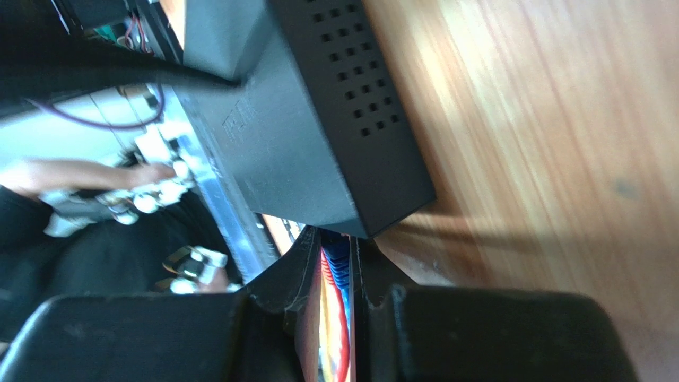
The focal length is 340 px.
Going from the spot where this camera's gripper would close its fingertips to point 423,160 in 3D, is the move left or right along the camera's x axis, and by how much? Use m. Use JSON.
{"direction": "right", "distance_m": 0.025}

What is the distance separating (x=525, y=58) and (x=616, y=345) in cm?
4.8

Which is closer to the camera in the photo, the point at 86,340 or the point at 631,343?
the point at 86,340

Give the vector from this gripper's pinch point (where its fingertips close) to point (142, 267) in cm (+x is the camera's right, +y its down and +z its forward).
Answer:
(-49.3, 18.2, 72.2)

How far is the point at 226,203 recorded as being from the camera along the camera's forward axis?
1.678ft

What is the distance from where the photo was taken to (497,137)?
0.072 m

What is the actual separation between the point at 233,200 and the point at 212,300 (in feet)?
1.373

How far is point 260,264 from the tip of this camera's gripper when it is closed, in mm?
350

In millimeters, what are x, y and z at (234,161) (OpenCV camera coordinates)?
(-56, -16, 189)

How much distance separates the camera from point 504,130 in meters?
0.069

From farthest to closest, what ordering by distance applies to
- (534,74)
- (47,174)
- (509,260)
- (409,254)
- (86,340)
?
1. (47,174)
2. (409,254)
3. (509,260)
4. (534,74)
5. (86,340)

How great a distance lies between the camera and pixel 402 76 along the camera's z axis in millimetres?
88

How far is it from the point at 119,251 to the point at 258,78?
0.942 m

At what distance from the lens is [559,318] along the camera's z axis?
3.2cm

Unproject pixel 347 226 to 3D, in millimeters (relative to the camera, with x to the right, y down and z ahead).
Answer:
(3, 11, 101)

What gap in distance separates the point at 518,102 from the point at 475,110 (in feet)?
0.033

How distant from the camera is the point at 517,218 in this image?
0.250ft

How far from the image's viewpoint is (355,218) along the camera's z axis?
0.094 m

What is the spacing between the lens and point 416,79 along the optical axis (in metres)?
0.084

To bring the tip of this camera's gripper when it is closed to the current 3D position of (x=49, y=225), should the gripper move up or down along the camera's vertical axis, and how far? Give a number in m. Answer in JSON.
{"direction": "down", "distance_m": 0.071}

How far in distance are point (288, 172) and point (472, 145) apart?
0.217 ft

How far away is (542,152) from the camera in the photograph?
64 mm

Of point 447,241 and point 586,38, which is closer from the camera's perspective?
point 586,38

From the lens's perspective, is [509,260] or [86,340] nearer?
[86,340]

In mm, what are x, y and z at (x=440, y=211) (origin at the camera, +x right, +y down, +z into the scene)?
(30, 6, 99)

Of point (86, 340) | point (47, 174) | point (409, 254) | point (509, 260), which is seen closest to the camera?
point (86, 340)
